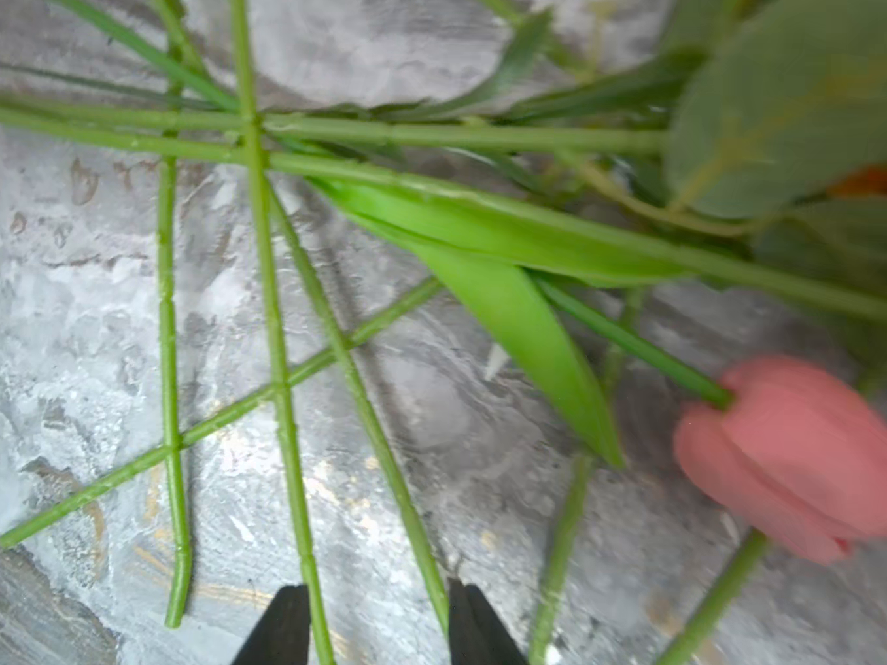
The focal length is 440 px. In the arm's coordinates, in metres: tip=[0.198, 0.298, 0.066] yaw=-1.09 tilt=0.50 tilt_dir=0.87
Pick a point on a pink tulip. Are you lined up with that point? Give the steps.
Pink tulip: at (800, 452)
Going straight down, the gripper lands at: (417, 518)
Error right in the picture ≈ 0.089 m
Error up in the picture ≈ 0.032 m
Picture right, in the arm's axes = (cos(yaw), sin(yaw)) = (cos(-1.09), sin(-1.09)) = (0.462, -0.887)
Picture up, in the arm's axes = (-sin(yaw), cos(yaw)) = (0.887, 0.462)
Move = error right × picture right + error up × picture up = 0.089 × (0.462, -0.887) + 0.032 × (0.887, 0.462) = (0.070, -0.064) m
Target = tip + move = (0.198, 0.298) + (0.070, -0.064) = (0.268, 0.234) m
Length of the move = √(0.070² + (-0.064)²) = 0.095 m
Lined up (within 0.02 m)? 0.095 ≥ 0.02, so no
